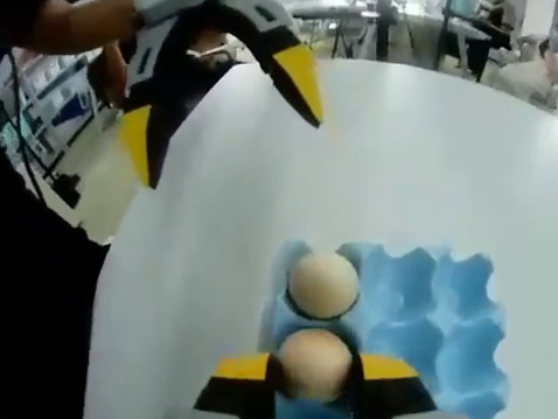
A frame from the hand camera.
In the depth comparison of pixel (344,63) and pixel (119,208), the closer one is pixel (344,63).
In this image, the depth of pixel (490,112) is roughly 278 mm.
The vector from pixel (344,63) to pixel (332,351) has a length of 487 mm.
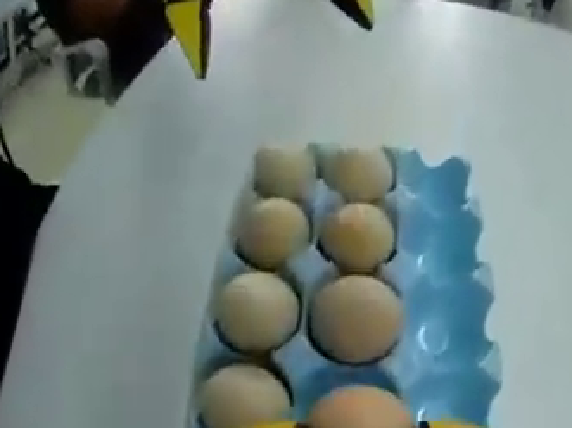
In the depth comparison of pixel (275,182) and pixel (393,358), the closer one is pixel (393,358).
In this image, the depth of pixel (562,247) is roughly 202 mm.
The vector from pixel (398,42) to pixel (275,182) has a length of 272 mm.
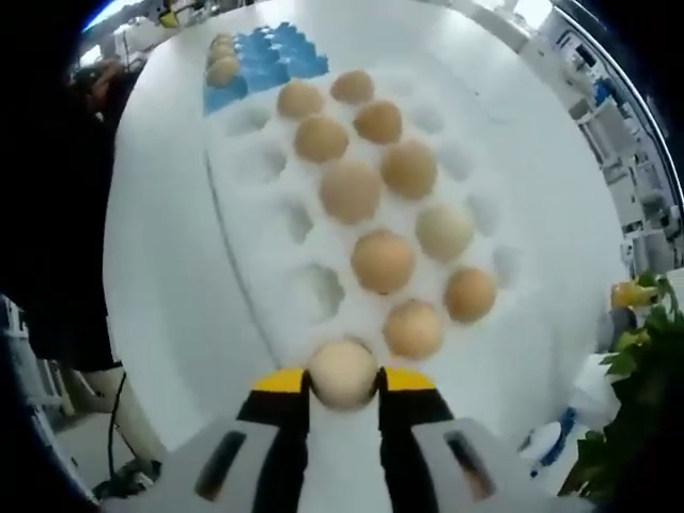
In the depth comparison of pixel (430,330) and pixel (187,219), the closer one is pixel (430,330).
In this image, the depth of pixel (459,146) is roughly 181 mm.
The vector from pixel (473,95) to pixel (459,146) has a length of 179 mm.
